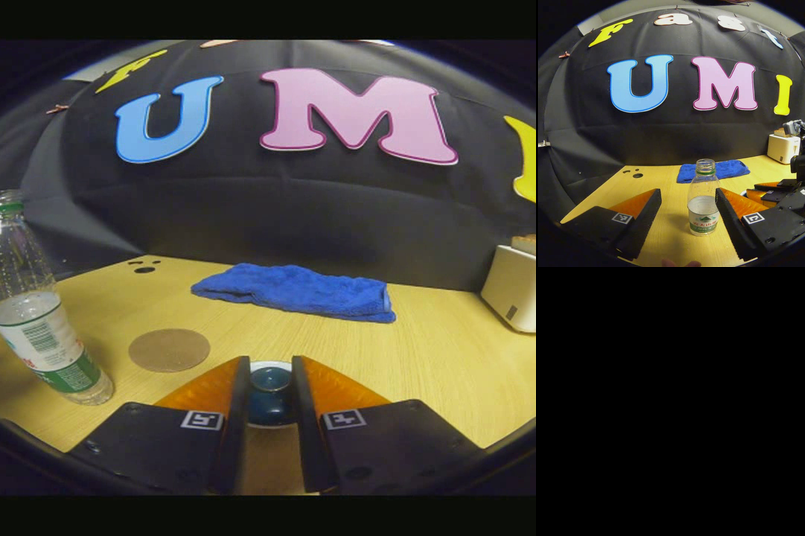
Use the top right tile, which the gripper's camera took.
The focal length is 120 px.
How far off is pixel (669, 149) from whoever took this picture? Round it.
About 59 cm.
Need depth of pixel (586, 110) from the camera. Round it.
About 53 cm.
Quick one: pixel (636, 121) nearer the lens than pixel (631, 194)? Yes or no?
No.
